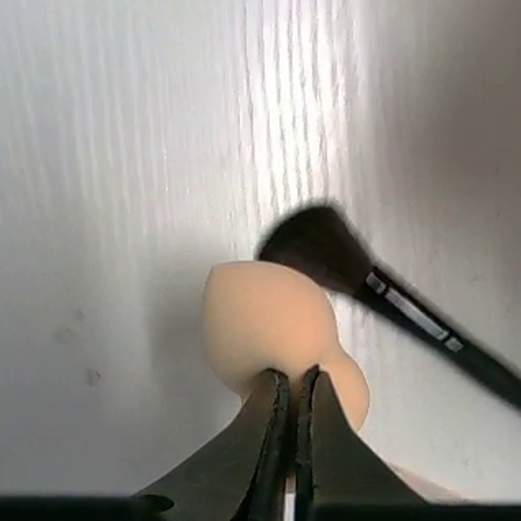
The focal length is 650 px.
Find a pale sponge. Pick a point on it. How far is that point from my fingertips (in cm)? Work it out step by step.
Where the fingertips would meet: at (298, 387), depth ~ 14.9 cm
Pale sponge: at (268, 314), depth ~ 14.6 cm
Ahead = object depth - fingertip depth = 14.6 - 14.9 = -0.3 cm
Right of the fingertips ~ -0.7 cm
Down from the fingertips ~ -1.7 cm
Total distance = sqrt(ahead**2 + right**2 + down**2) = sqrt((-0.3)**2 + (-0.7)**2 + (-1.7)**2) = 1.9 cm
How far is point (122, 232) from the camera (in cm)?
19.8
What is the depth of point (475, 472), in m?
0.234
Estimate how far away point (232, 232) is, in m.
0.205
